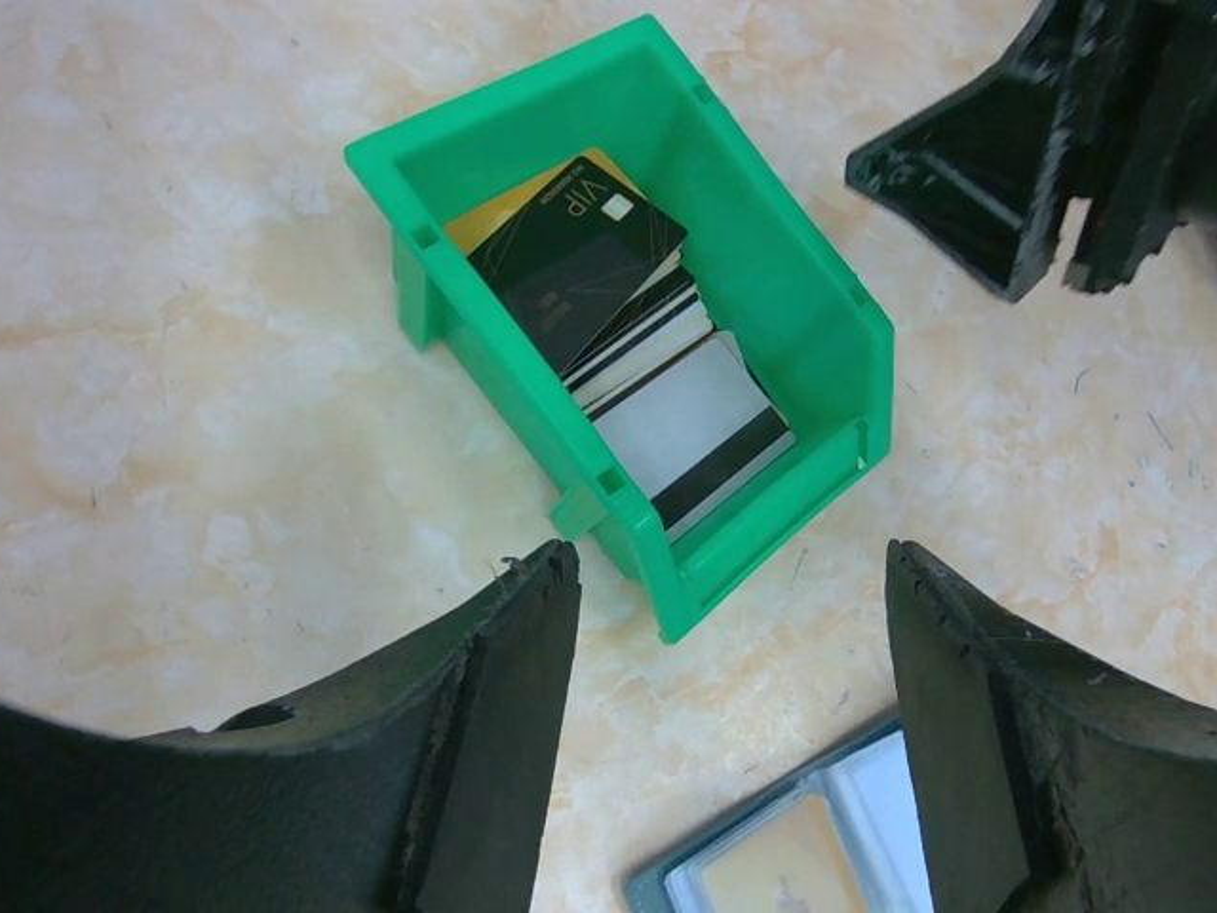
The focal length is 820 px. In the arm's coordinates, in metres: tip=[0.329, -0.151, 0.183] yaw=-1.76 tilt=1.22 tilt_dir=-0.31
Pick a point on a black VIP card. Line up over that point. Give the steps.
Black VIP card: pixel (573, 255)
Where the gripper would land: (581, 649)
Error right in the image ≈ -0.018 m
Error up in the image ≈ 0.138 m
Image right, in the arm's axes = (cos(yaw), sin(yaw)) = (cos(-1.76), sin(-1.76)) = (-0.188, -0.982)
Image up, in the arm's axes = (-sin(yaw), cos(yaw)) = (0.982, -0.188)
Move = error right × image right + error up × image up = -0.018 × (-0.188, -0.982) + 0.138 × (0.982, -0.188) = (0.139, -0.008) m
Goal = tip + move = (0.329, -0.151) + (0.139, -0.008) = (0.468, -0.159) m
Length of the move = √(0.139² + (-0.008)²) = 0.139 m
Lined up before moving (within 0.02 m)? 0.139 ≥ 0.02, so no
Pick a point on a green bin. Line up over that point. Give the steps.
Green bin: pixel (618, 96)
Where the gripper would land: (581, 649)
Error right in the image ≈ -0.009 m, after correcting for the viewing angle (in raw pixels, the point is right of the landing spot)
Error up in the image ≈ 0.193 m
Image right, in the arm's axes = (cos(yaw), sin(yaw)) = (cos(-1.76), sin(-1.76)) = (-0.188, -0.982)
Image up, in the arm's axes = (-sin(yaw), cos(yaw)) = (0.982, -0.188)
Move = error right × image right + error up × image up = -0.009 × (-0.188, -0.982) + 0.193 × (0.982, -0.188) = (0.191, -0.027) m
Goal = tip + move = (0.329, -0.151) + (0.191, -0.027) = (0.520, -0.178) m
Length of the move = √(0.191² + (-0.027)²) = 0.193 m
Lined up before moving (within 0.02 m)? 0.193 ≥ 0.02, so no
